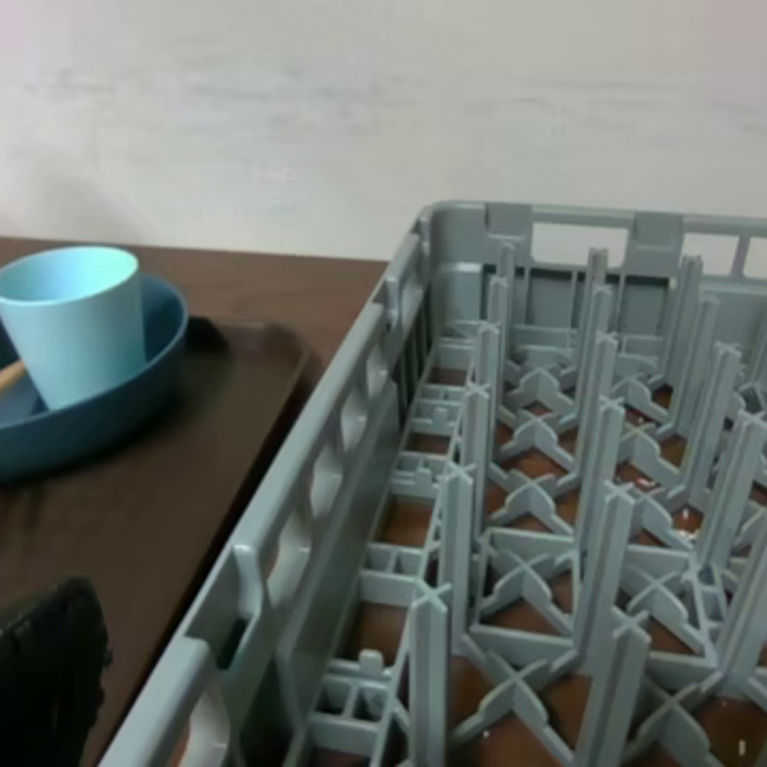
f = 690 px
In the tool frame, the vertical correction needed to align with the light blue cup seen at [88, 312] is 45 mm down.
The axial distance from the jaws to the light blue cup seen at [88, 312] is 266 mm.
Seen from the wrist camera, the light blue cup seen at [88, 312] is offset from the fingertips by 177 mm left.
